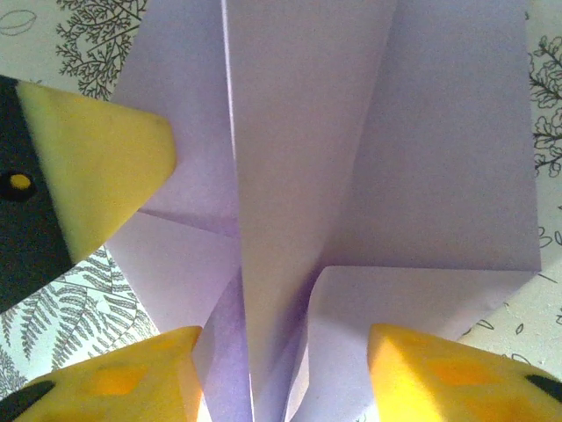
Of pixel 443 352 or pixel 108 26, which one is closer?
pixel 443 352

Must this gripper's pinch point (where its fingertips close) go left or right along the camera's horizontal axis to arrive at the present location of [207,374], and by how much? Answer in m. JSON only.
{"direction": "left", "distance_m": 0.022}

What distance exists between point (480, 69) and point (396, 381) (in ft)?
0.26

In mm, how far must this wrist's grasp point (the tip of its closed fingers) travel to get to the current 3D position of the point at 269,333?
6

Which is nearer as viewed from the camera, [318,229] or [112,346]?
[318,229]

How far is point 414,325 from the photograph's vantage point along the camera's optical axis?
0.10 meters

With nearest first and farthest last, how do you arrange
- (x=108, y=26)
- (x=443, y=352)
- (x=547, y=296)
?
(x=443, y=352), (x=547, y=296), (x=108, y=26)

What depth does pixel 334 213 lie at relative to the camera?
9.8cm

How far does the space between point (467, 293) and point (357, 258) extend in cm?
3.2

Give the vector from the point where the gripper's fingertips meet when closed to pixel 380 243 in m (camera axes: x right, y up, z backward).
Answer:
(0.027, 0.026, -0.007)

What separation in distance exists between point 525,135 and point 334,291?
0.07 metres

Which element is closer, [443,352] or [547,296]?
[443,352]

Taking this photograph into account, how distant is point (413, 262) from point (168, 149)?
7.6cm

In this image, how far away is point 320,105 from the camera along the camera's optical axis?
0.08 metres

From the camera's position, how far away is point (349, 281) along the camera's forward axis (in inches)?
3.89

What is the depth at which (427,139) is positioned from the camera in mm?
93

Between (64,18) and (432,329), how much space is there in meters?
0.16

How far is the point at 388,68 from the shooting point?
0.300 ft

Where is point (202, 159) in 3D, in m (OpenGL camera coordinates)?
(-0.022, 0.014, -0.094)

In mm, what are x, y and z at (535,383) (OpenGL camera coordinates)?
(45, -31, -60)

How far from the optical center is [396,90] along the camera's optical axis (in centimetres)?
9.2

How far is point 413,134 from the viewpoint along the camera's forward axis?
0.307ft

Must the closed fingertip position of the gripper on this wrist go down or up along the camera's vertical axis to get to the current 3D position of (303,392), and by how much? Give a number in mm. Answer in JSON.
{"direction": "down", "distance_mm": 21}

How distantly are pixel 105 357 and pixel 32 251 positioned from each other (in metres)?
0.03

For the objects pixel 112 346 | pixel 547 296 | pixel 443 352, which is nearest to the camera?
pixel 443 352

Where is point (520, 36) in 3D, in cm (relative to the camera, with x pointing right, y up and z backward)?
(5.9, 4.3, -8.5)

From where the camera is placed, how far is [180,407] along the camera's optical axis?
2.86 inches
